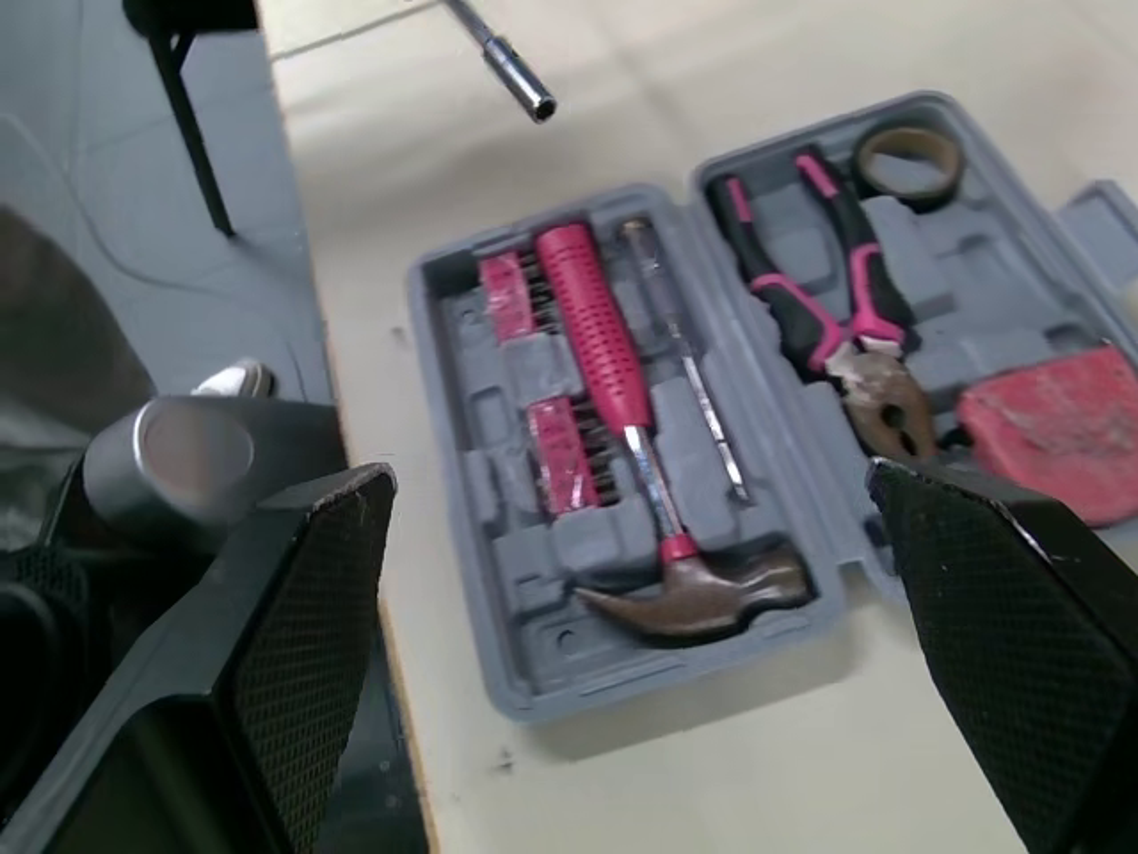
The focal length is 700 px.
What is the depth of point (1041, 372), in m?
0.242
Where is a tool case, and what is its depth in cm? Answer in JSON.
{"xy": [1014, 285], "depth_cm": 26.4}
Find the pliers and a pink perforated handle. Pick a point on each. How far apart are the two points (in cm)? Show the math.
Pliers: pixel (859, 354), depth: about 25.8 cm
Pink perforated handle: pixel (566, 253), depth: about 29.8 cm
Gap in the image plane: about 11.9 cm
Depth gap = 29.8 - 25.8 = 4.0 cm
Straight-line distance = sqrt(gap in the image plane^2 + depth gap^2) = sqrt(11.9^2 + 4.0^2) = 12.6 cm
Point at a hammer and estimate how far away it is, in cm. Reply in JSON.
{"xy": [701, 604], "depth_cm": 22.8}
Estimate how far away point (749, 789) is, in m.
0.214
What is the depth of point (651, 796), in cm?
21.8
